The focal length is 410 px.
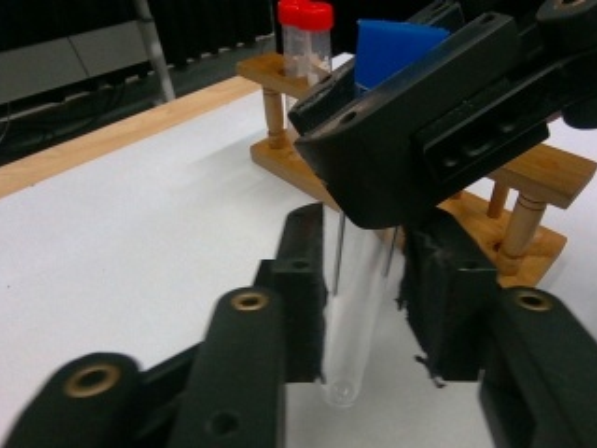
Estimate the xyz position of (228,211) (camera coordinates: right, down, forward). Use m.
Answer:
(-0.052, -0.009, 0.310)

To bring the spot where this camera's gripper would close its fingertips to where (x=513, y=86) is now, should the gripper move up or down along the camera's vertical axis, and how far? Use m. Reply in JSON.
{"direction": "up", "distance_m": 0.031}

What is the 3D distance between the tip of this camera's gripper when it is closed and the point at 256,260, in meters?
0.164

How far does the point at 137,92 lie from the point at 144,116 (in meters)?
1.710

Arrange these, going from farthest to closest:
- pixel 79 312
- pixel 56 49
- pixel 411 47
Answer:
pixel 56 49 → pixel 79 312 → pixel 411 47

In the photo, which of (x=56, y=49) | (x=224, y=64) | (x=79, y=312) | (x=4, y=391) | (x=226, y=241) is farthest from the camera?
(x=224, y=64)

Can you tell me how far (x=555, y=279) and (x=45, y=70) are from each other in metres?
1.710

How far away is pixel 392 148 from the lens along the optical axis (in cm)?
7.2

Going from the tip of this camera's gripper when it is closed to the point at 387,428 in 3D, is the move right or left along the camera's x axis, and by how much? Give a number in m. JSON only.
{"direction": "right", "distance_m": 0.023}

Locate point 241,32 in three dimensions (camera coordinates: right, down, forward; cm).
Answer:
(-32.3, -110.1, 235.8)

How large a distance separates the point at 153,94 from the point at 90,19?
1.242 ft

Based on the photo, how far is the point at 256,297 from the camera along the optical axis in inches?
2.85

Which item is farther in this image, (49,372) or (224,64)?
(224,64)

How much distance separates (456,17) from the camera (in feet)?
0.342

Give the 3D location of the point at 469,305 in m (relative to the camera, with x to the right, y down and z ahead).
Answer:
(0.031, 0.015, 0.071)

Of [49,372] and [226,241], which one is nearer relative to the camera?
[49,372]

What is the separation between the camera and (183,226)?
300 mm

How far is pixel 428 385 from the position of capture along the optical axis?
195 mm

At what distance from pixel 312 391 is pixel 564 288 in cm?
16.3

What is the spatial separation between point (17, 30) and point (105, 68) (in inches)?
13.16

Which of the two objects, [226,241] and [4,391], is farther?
[226,241]

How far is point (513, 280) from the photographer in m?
0.220

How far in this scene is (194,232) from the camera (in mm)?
294

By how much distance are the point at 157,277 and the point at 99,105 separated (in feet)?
6.342

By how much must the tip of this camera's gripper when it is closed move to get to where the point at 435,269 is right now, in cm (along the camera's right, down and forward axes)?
(0.8, 0.1, -3.8)

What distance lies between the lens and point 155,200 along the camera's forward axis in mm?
326

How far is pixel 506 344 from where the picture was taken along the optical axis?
0.201ft
